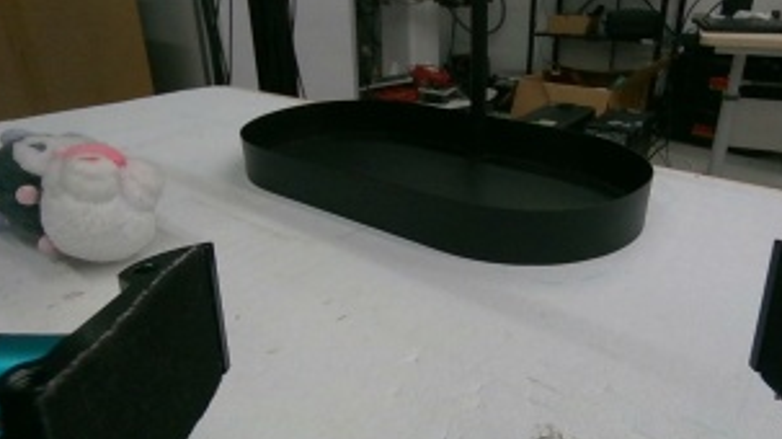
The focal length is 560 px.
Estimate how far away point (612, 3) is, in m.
3.045
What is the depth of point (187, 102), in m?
0.636
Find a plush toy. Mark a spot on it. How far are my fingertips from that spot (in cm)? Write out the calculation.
Where the fingertips would meet: pixel (472, 274), depth ~ 11.2 cm
Plush toy: pixel (73, 194), depth ~ 25.1 cm
Forward = object depth - fingertip depth = 25.1 - 11.2 = 13.9 cm
Right of the fingertips ~ -16.8 cm
Down from the fingertips ~ -2.8 cm
Straight-line distance = sqrt(forward**2 + right**2 + down**2) = sqrt(13.9**2 + (-16.8)**2 + (-2.8)**2) = 22.0 cm
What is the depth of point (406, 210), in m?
0.297
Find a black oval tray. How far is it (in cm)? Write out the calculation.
Location: (509, 192)
Opposite edges: (243, 148), (643, 214)
Size in pixels = sqrt((643 - 243)**2 + (214 - 148)**2) = 405 px
True size ~ 24.9 cm
Distance from the camera = focal length * true size / size in pixels = 560 * 24.9 / 405 = 34.4 cm
